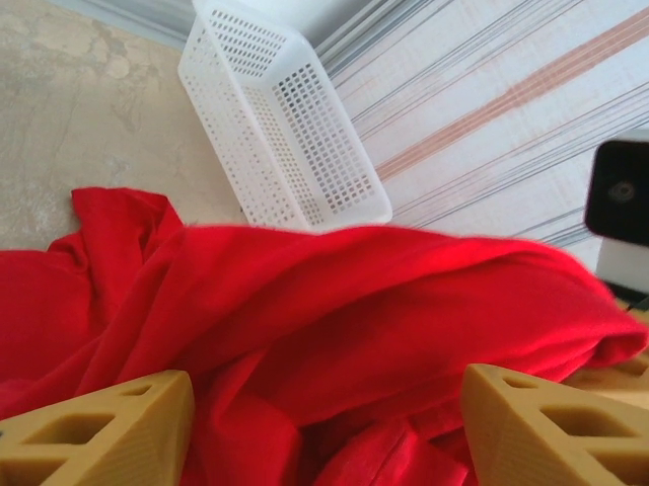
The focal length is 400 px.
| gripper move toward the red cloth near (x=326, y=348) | Right 0.1 cm; up 0.0 cm; forward 1.2 cm |
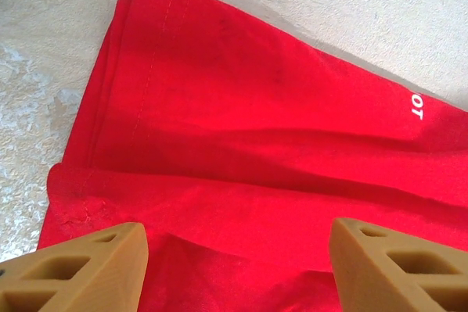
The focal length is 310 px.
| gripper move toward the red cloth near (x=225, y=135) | Left 0.5 cm; up 0.5 cm; forward 5.5 cm |
